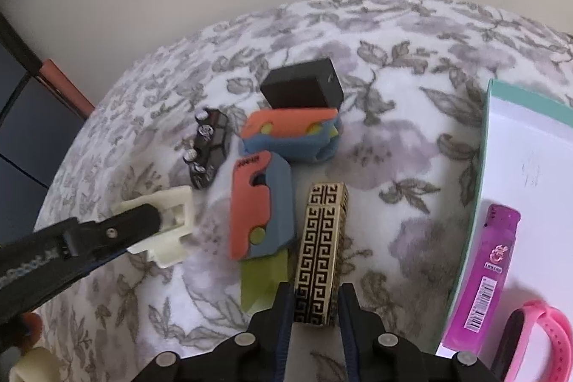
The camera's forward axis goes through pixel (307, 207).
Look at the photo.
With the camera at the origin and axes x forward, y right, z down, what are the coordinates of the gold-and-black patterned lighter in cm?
[13.2, 0.3, 2.4]
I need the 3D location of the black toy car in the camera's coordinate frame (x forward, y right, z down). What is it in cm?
[17.8, -7.8, -5.4]
